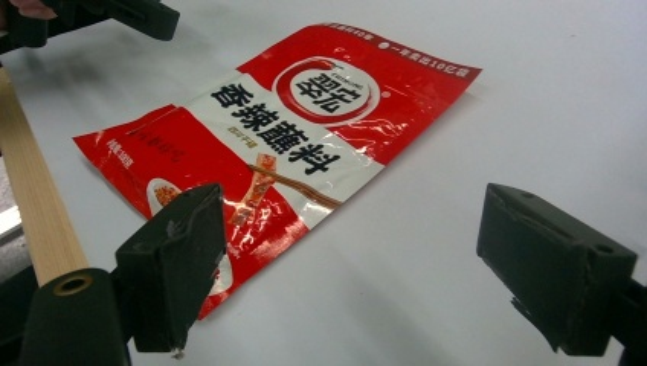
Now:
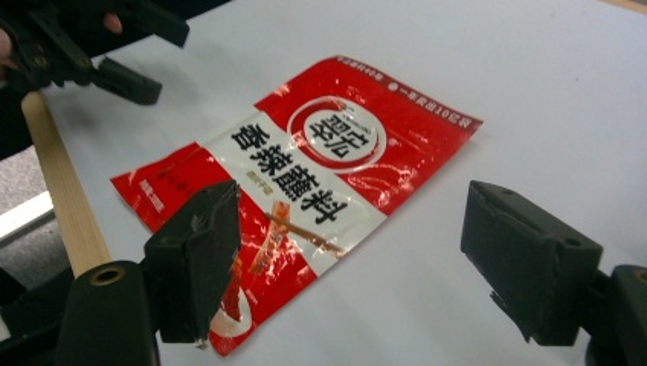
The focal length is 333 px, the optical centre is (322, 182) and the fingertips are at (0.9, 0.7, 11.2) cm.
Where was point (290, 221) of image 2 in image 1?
[277, 172]
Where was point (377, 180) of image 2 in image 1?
[371, 132]
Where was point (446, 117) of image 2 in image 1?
[441, 69]
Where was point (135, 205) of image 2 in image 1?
[100, 165]
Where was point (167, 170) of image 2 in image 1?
[138, 128]
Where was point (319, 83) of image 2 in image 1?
[305, 46]
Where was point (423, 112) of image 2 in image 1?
[417, 66]
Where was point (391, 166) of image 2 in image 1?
[385, 118]
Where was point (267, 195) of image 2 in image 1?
[251, 149]
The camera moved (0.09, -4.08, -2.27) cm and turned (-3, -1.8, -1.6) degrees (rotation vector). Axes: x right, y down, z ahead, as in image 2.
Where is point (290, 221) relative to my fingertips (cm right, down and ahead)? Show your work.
Match in image 1: (277, 172)
Lens distortion: small
Corrected for the turn = (277, 172) rotated by (3, 1.8, 1.6) degrees = (288, 153)
Parallax in y = 153 - 221 = -68 px
Pixels from centre = 153 - 182 = -29 px
Depth = (focal length * move down - pixels from centre * move ahead) / parallax = (333 * (-4.08) - (-29) * (-2.27)) / (-68) = (-1358.64 - 65.83) / (-68) = -1424.47 / (-68) = 20.9 cm
Right of the camera = (x - centre x) * depth / focal length = (290 - 322) * 20.9 / 333 = -2.0 cm
Down from the camera = (y - centre y) * depth / focal length = (221 - 182) * 20.9 / 333 = 2.4 cm
From the fingertips = (right, down, depth) - fingertips = (-2.0, 2.4, 20.9) - (0.9, 0.7, 11.2) = (-2.9, 1.7, 9.7) cm
Between the fingers? no
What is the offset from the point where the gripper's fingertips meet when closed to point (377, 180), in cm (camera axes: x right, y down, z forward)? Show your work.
Match in image 1: (371, 132)
Lens distortion: small
Corrected for the turn = (371, 132) rotated by (3, 1.8, 1.6) degrees = (384, 115)
Parallax in y = 115 - 180 = -65 px
Pixels from centre = 115 - 182 = -67 px
Depth = (focal length * move down - pixels from centre * move ahead) / parallax = (333 * (-4.08) - (-67) * (-2.27)) / (-65) = (-1358.64 - 152.09) / (-65) = -1510.73 / (-65) = 23.2 cm
Right of the camera = (x - centre x) * depth / focal length = (377 - 322) * 23.2 / 333 = 3.8 cm
Down from the camera = (y - centre y) * depth / focal length = (180 - 182) * 23.2 / 333 = -0.1 cm
From the fingertips = (right, down, depth) - fingertips = (3.8, -0.1, 23.2) - (0.9, 0.7, 11.2) = (2.9, -0.8, 12.0) cm
Between the fingers? no
